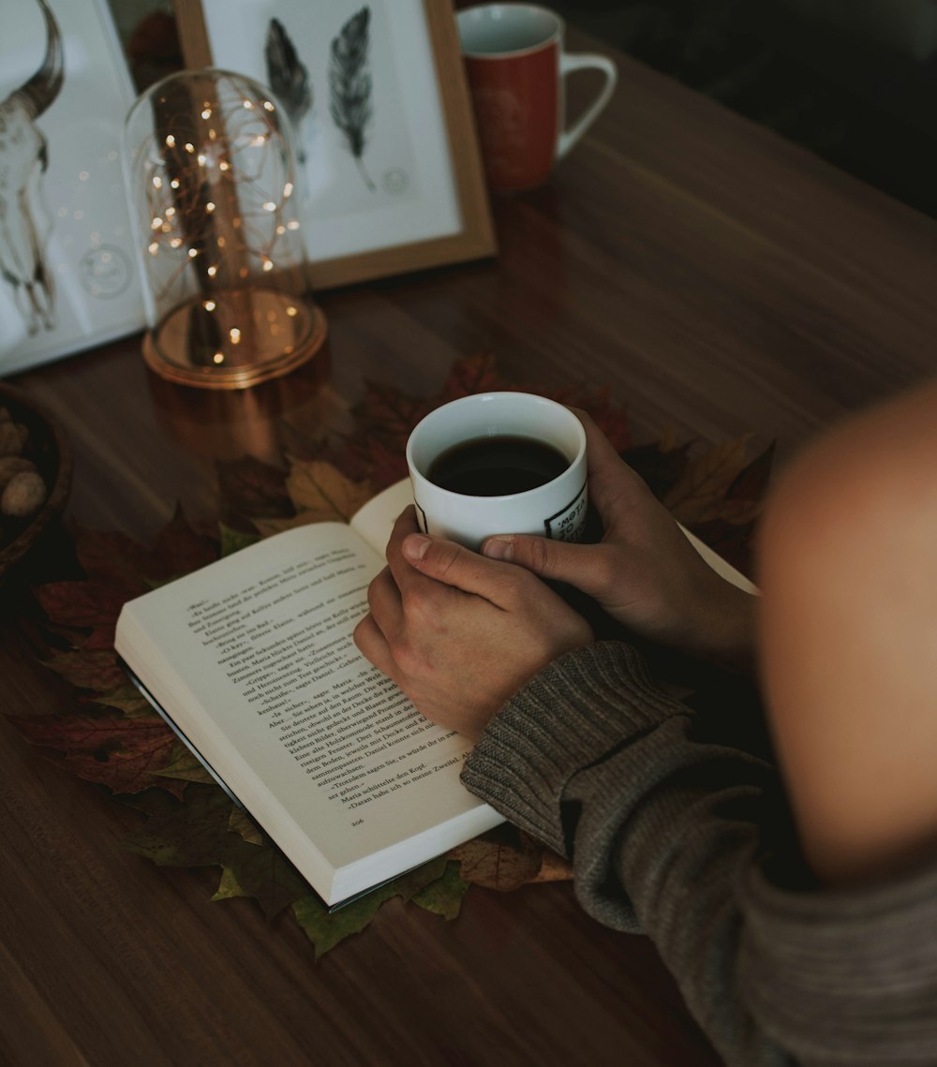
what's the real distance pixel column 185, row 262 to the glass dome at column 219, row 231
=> Approximately 0.028 m
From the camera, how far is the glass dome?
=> Approximately 1.104 m
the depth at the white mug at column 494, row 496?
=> Approximately 0.800 m
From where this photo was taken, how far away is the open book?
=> Approximately 0.847 m
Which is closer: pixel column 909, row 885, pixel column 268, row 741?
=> Pixel column 909, row 885
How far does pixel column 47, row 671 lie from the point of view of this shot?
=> Approximately 0.901 m
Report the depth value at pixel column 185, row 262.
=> Approximately 1.099 m
